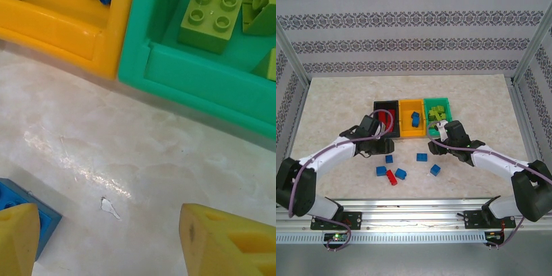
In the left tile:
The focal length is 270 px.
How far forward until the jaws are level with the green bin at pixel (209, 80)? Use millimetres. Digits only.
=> 63
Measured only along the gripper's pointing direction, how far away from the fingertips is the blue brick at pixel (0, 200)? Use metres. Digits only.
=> 0.053
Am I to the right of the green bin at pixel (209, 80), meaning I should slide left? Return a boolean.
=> False
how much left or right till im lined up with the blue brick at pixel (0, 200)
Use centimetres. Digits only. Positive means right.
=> -6.5
